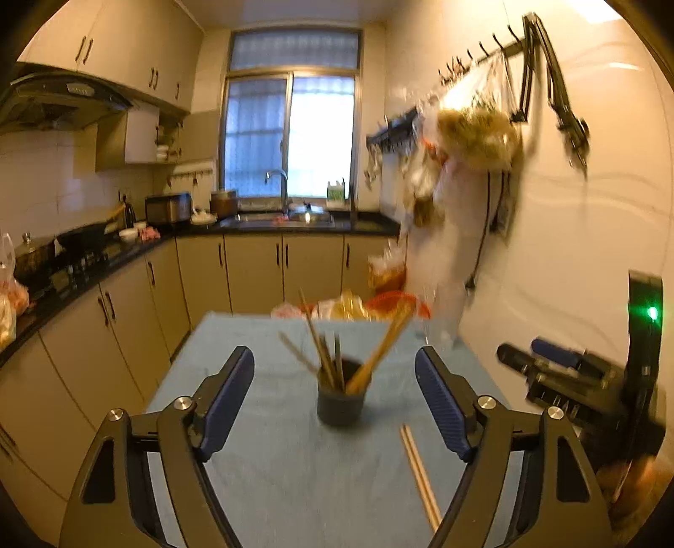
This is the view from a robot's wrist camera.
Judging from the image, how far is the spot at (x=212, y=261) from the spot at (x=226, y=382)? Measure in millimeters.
1631 millimeters
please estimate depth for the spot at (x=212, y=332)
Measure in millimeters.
600 millimeters
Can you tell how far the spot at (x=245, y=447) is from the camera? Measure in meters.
0.324 meters
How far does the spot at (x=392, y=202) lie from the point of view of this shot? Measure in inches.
63.9 inches
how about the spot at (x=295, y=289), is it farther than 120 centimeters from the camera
yep
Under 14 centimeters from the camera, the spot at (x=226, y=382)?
yep
